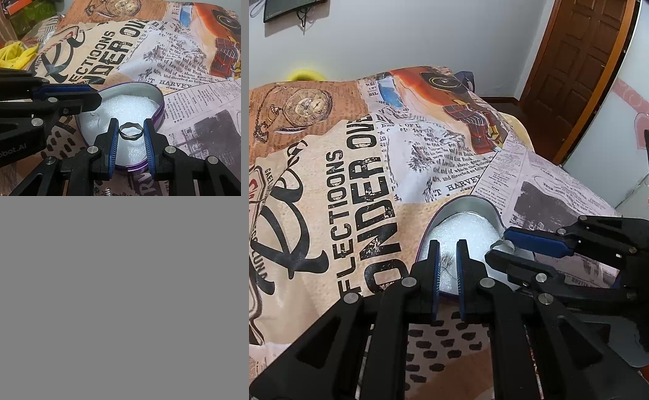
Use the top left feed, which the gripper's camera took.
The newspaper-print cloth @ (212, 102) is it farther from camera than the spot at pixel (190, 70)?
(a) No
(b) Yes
a
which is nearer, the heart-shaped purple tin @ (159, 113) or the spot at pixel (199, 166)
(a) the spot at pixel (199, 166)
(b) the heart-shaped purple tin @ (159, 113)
a
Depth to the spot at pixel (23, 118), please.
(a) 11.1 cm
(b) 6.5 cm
b
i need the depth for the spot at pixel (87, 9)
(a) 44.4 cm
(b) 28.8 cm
a
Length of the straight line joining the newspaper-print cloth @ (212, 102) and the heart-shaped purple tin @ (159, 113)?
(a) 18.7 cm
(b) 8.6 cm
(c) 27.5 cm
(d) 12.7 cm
b
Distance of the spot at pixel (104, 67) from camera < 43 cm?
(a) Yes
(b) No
a
